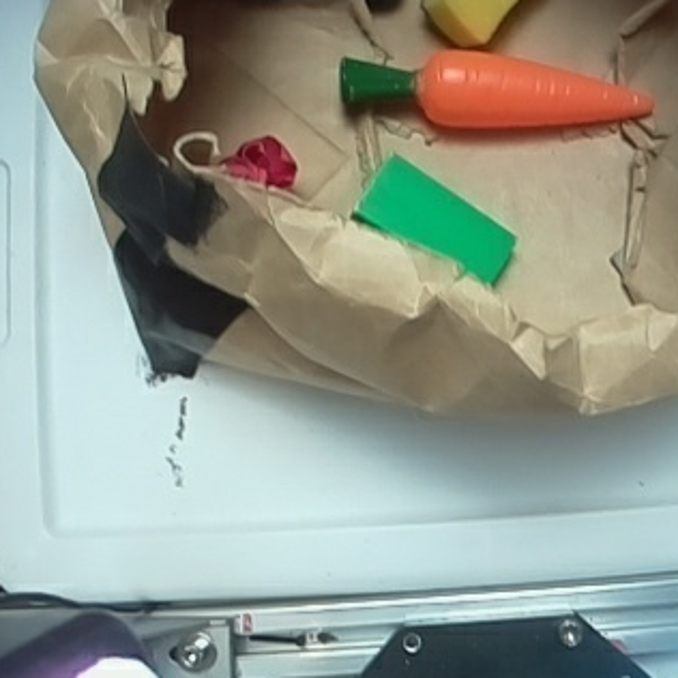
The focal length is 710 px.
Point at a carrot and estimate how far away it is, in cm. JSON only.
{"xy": [528, 89], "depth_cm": 26.7}
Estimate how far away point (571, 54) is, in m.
0.284
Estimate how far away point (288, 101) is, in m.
0.282
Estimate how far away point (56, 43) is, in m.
0.183
